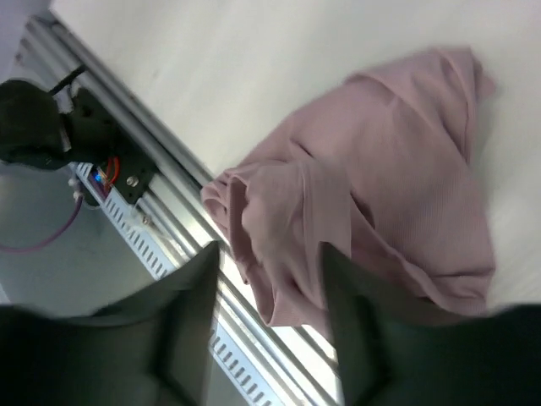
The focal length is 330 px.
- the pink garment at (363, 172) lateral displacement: Right: 7.6 centimeters
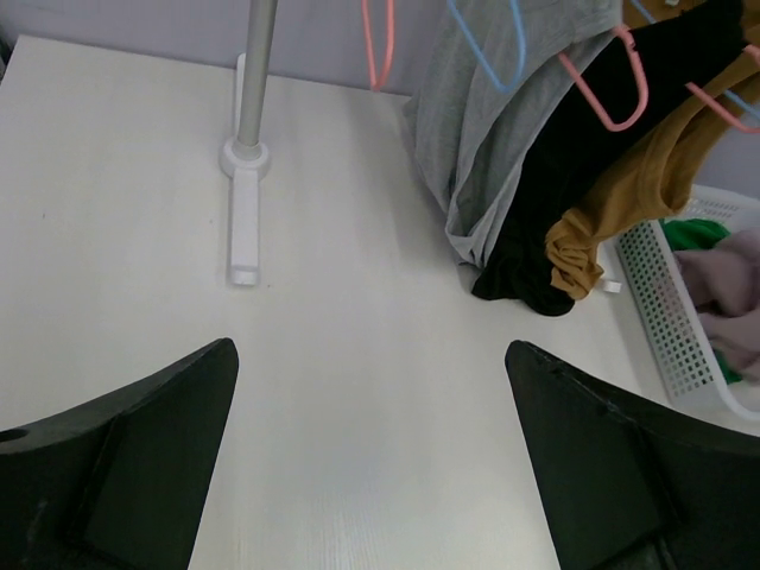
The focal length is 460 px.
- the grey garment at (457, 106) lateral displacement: Right: 8.2 centimeters
